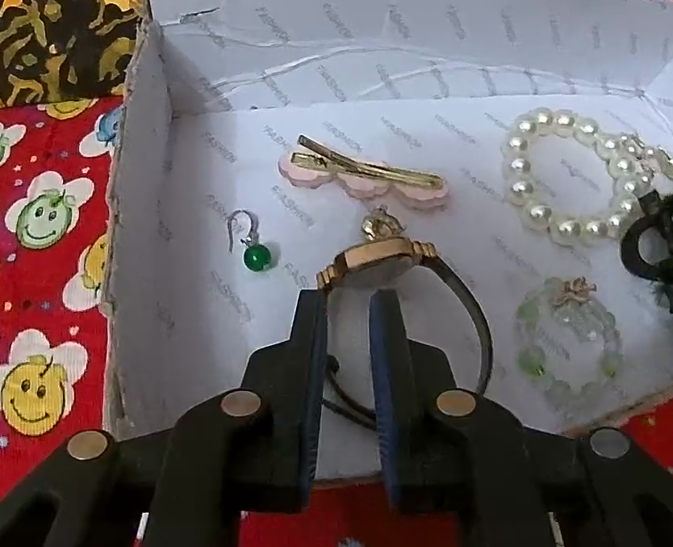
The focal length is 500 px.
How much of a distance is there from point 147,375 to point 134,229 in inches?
1.69

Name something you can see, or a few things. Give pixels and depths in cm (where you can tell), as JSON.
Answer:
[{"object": "white box", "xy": [427, 18], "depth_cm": 19.0}, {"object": "pale green bead bracelet", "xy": [566, 346]}, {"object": "green bead earring", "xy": [254, 256], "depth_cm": 17.3}, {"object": "gold watch", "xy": [378, 265], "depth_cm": 16.0}, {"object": "pearl bracelet", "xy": [564, 179]}, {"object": "pink-and-gold hair clip", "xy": [365, 175], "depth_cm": 19.3}]

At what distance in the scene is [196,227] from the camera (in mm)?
184

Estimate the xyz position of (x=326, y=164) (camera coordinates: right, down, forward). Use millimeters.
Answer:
(-4, -43, 193)

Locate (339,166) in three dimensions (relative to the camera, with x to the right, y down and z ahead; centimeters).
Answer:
(0.1, -4.2, 19.3)

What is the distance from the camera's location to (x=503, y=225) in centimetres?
19.5

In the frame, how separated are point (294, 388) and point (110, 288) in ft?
0.186

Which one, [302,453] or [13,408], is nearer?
[302,453]

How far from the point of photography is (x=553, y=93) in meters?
0.243

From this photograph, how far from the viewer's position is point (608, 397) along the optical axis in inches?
6.36

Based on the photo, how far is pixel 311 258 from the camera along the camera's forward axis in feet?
0.595

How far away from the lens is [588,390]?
163 millimetres

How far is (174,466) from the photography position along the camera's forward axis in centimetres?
7.0

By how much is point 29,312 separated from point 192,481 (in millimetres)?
131

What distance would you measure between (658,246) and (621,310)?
0.035m

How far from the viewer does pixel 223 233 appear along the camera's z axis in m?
0.183

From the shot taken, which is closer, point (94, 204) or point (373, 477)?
point (373, 477)

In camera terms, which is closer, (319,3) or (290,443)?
(290,443)
